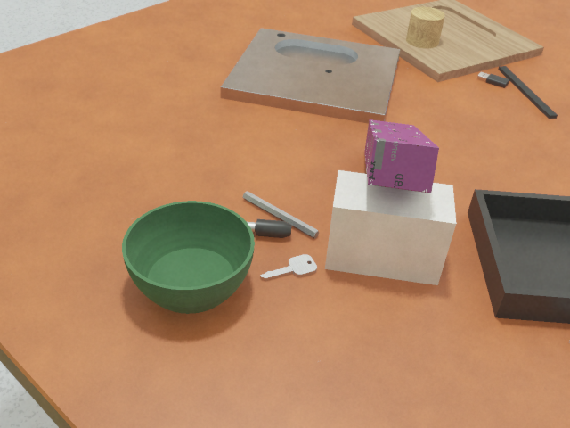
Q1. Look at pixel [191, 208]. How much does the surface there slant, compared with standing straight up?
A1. 5 deg

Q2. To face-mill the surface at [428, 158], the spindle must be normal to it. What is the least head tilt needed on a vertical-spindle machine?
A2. 63 deg

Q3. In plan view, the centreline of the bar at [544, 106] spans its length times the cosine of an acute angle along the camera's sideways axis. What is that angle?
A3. 77 deg

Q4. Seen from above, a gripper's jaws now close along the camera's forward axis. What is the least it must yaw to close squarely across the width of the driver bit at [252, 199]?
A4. 39 deg

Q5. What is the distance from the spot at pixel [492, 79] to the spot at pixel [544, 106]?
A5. 73 mm

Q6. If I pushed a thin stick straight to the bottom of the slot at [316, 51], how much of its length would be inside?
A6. 10 mm

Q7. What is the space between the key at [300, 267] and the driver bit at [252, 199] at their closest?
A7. 23 mm

